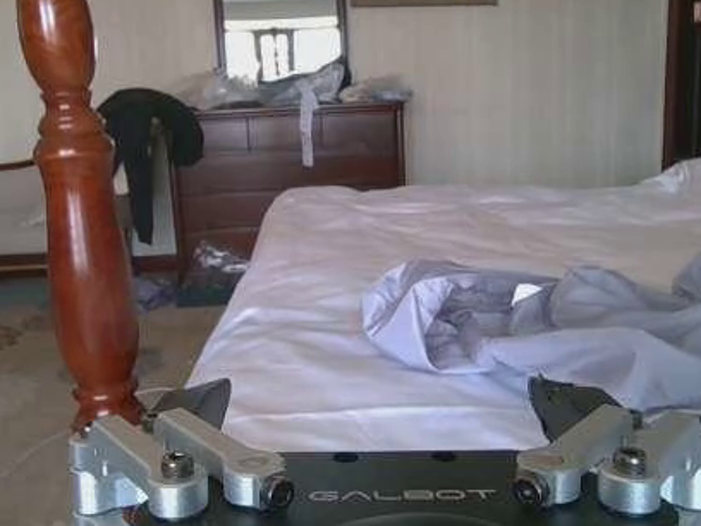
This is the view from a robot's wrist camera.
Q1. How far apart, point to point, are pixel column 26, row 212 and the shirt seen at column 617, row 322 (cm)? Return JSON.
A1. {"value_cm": 345}

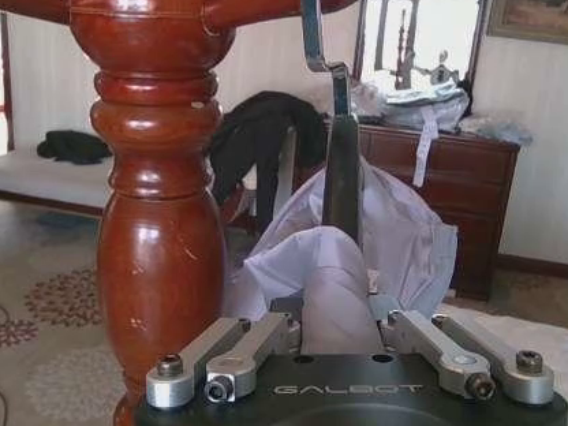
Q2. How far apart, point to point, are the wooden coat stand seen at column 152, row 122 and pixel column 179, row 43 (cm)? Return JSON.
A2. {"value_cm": 4}

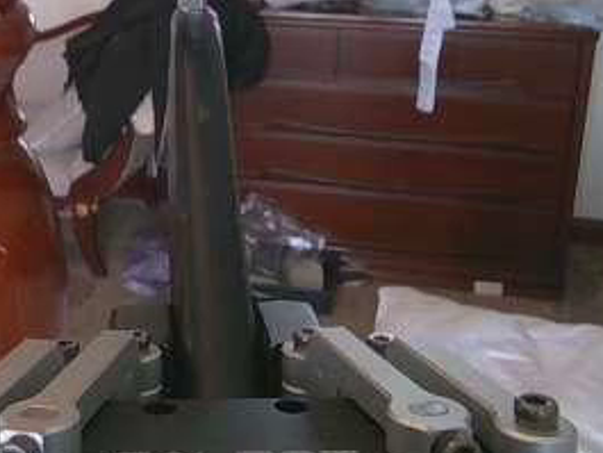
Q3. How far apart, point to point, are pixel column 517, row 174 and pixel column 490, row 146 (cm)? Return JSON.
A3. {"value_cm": 12}

